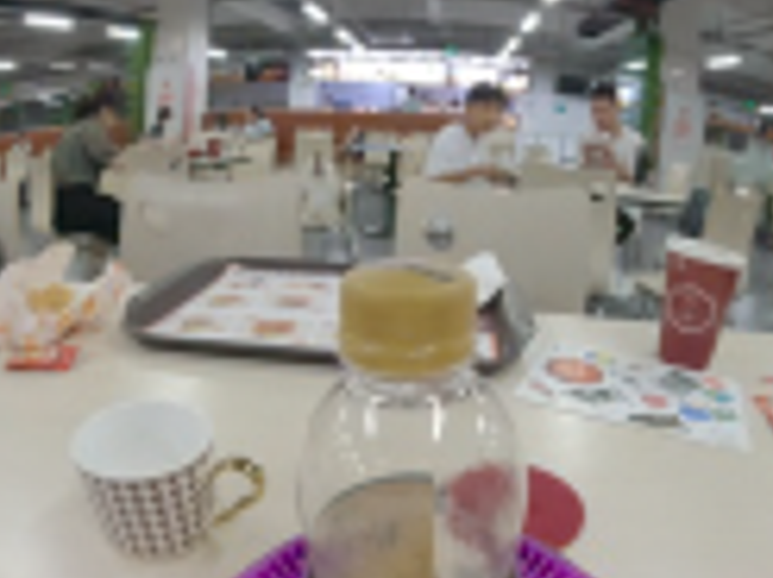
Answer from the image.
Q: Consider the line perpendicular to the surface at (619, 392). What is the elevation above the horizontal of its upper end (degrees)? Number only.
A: 87
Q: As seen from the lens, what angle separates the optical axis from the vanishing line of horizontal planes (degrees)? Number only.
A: 17
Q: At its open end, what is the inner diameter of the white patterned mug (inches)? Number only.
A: 3.0
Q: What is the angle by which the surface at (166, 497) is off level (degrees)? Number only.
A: 86
